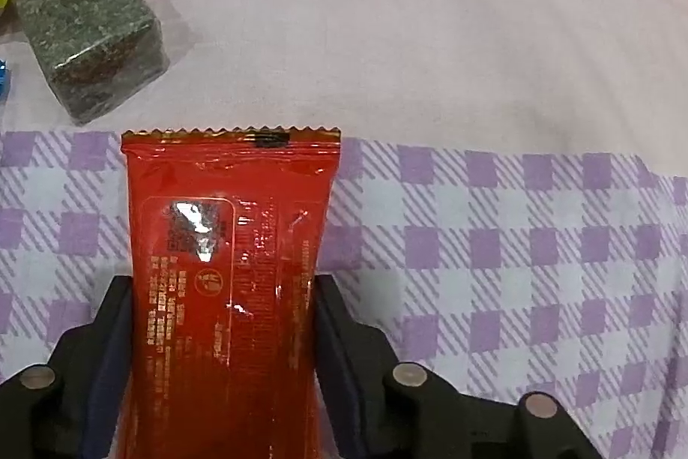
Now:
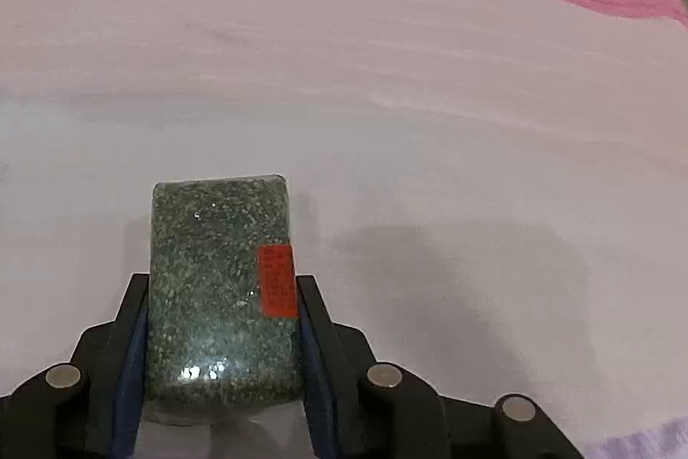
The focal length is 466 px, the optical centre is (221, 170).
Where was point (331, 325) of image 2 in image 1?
on the gripper
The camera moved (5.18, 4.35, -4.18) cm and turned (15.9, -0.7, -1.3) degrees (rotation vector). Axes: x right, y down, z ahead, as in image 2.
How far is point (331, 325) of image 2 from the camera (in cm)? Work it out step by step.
Match in image 1: it moves with the camera, so can't triangulate
Depth ≈ 9.7 cm
